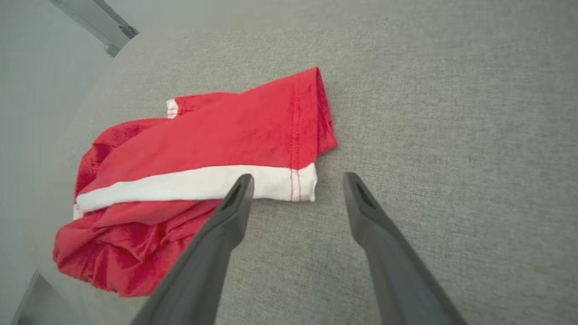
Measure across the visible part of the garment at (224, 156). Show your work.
Actual size ≈ 25.7 cm
Edges: (52, 255), (326, 98)
Size in pixels = √((326 − 52)² + (255 − 98)²) = 316 px
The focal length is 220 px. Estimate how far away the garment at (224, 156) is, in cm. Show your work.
Distance = focal length × actual size / size in pixels = 220 × 25.7 / 316 = 17.9 cm
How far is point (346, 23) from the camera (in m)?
0.217
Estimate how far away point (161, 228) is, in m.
0.178
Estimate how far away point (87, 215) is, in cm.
19.9
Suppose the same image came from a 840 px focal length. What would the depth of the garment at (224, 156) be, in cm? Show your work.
Distance = focal length × actual size / size in pixels = 840 × 25.7 / 316 = 68.3 cm
